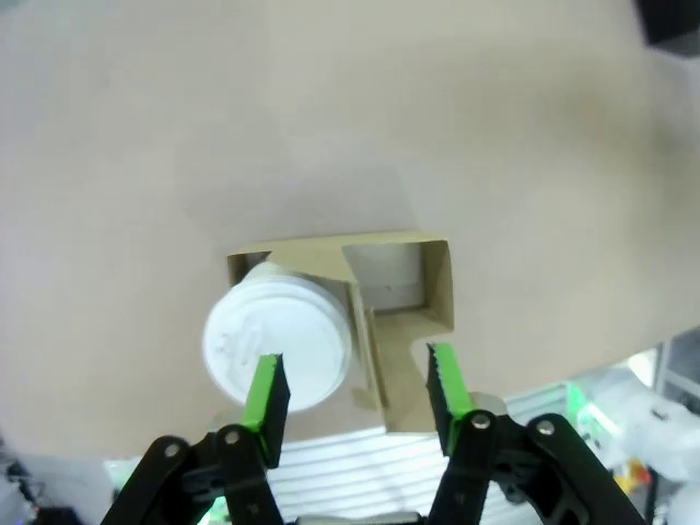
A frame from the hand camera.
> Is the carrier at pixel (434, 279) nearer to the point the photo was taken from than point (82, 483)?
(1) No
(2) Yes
2
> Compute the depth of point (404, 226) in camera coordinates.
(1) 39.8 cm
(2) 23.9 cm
1
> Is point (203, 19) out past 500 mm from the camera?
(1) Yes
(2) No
2
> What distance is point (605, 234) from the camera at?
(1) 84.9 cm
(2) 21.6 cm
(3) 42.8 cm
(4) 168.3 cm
3
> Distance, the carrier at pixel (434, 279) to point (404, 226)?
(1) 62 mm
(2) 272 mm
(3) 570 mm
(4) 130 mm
1
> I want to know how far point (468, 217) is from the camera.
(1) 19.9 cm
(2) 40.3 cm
2
